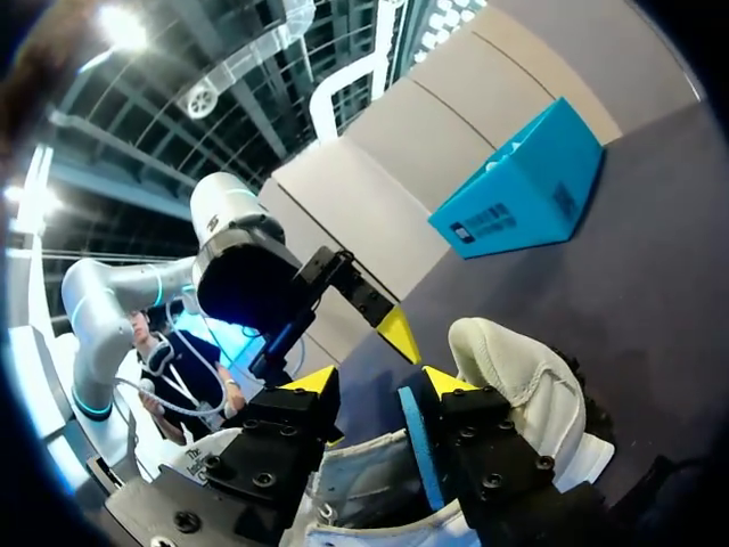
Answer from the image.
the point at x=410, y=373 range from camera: 0.36 m
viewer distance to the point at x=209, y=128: 3.17 m
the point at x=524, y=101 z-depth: 1.26 m
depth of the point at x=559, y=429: 0.06 m
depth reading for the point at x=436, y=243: 1.77 m
